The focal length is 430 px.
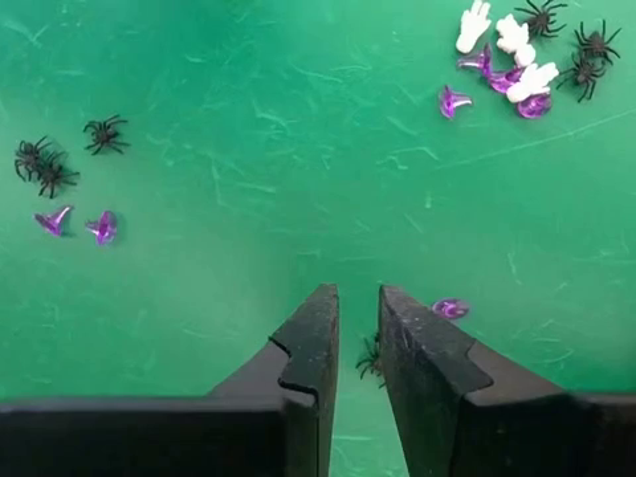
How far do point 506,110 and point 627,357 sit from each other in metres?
0.18

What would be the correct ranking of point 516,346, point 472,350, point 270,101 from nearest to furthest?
1. point 472,350
2. point 516,346
3. point 270,101

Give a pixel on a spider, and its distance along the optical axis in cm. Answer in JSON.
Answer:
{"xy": [367, 358], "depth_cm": 28.4}

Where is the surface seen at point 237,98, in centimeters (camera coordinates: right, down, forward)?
(-5.6, -9.8, 30.3)

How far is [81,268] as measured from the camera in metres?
0.30

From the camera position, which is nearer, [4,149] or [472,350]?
[472,350]

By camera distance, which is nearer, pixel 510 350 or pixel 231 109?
pixel 510 350

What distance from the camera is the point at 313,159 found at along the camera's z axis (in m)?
0.30

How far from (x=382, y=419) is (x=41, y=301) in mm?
245

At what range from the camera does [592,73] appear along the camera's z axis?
0.947 ft

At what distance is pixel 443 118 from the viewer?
29.3 cm

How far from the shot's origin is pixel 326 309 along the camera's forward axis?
0.09 metres

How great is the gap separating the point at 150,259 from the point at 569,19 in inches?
13.12

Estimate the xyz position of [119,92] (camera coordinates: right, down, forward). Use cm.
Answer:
(-14.2, -10.5, 30.9)

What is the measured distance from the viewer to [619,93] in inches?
11.30

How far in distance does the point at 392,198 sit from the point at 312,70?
0.348 feet

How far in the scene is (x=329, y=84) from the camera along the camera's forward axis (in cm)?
30.0

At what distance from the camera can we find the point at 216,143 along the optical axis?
30.1 cm
